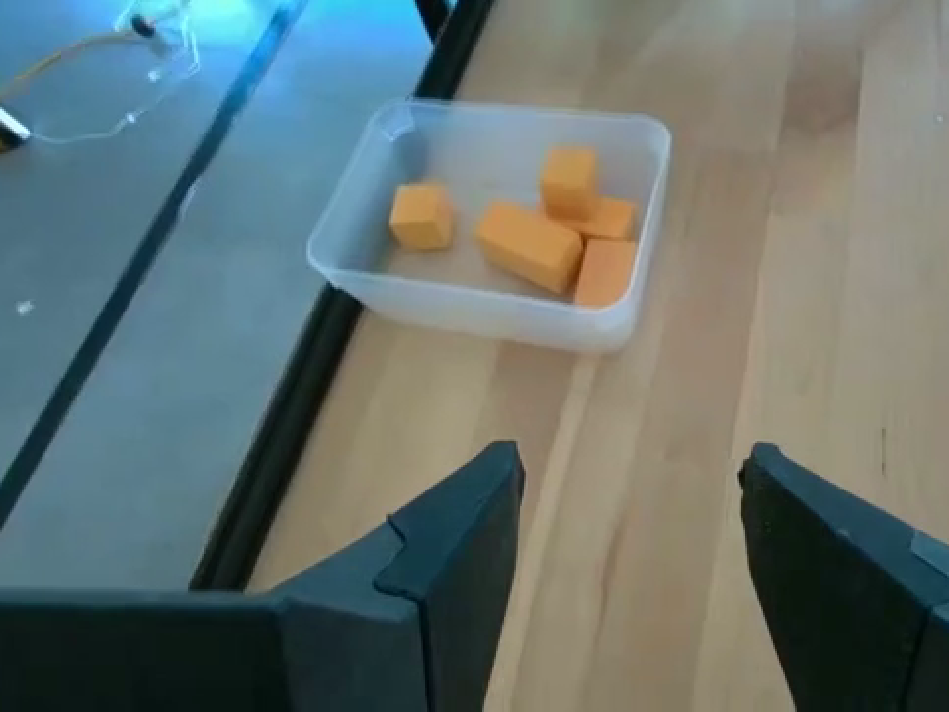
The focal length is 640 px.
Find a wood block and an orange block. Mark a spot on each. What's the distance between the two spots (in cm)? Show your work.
Wood block: at (609, 254), depth ≈ 39.0 cm
Orange block: at (530, 246), depth ≈ 38.9 cm
Offset in the image plane ≈ 4.8 cm
Depth offset = 39.0 − 38.9 = 0.1 cm
Straight-line distance = √(offset in the image plane² + depth offset²) = √(4.8² + 0.1²) = 4.8 cm
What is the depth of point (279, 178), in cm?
171.7
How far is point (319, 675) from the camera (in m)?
0.040
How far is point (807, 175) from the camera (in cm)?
41.0
